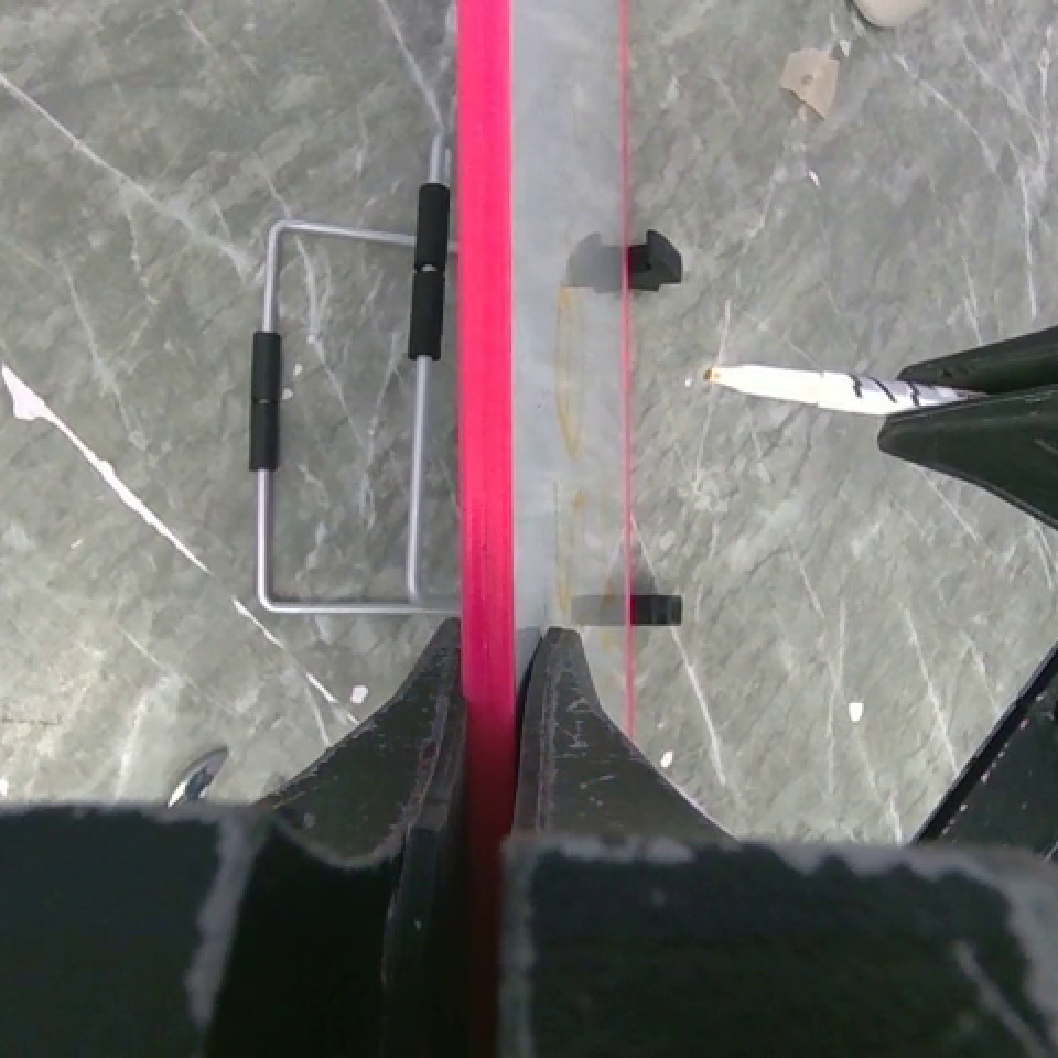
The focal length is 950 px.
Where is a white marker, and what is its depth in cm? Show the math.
Pixel: (838, 391)
Opposite edges: (706, 372), (935, 405)
Size in the image = sqrt((935 - 706)^2 + (405 - 372)^2) = 231 px
Actual size: about 6.0 cm
Depth = focal length * actual size / size in the image = 950 * 6.0 / 231 = 24.7 cm
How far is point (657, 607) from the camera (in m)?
0.40
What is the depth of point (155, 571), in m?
0.35
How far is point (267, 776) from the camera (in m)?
0.36
